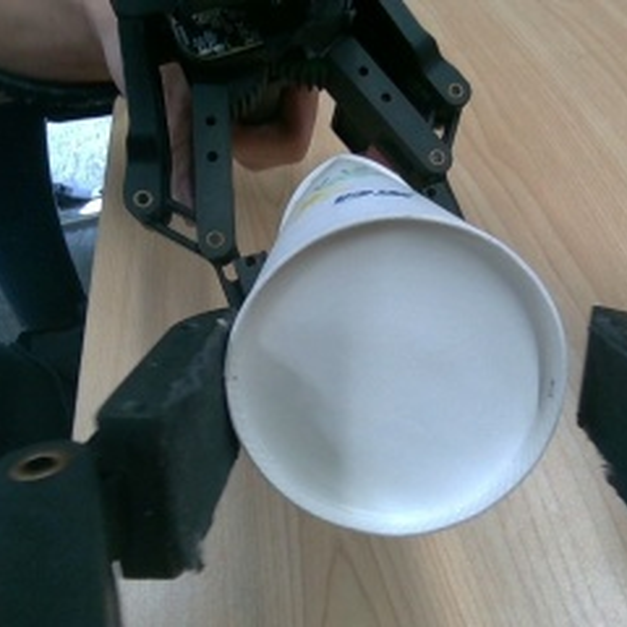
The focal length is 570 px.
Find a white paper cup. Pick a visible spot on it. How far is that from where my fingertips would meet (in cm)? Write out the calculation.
Where the fingertips would meet: pixel (407, 346), depth ~ 11.2 cm
White paper cup: pixel (395, 367), depth ~ 8.6 cm
Forward = object depth - fingertip depth = 8.6 - 11.2 = -2.6 cm
Right of the fingertips ~ -0.4 cm
Down from the fingertips ~ 0.2 cm
Straight-line distance = sqrt(forward**2 + right**2 + down**2) = sqrt((-2.6)**2 + (-0.4)**2 + 0.2**2) = 2.6 cm
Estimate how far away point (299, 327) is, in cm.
8.4
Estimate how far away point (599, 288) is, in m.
0.249
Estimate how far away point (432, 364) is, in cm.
8.6
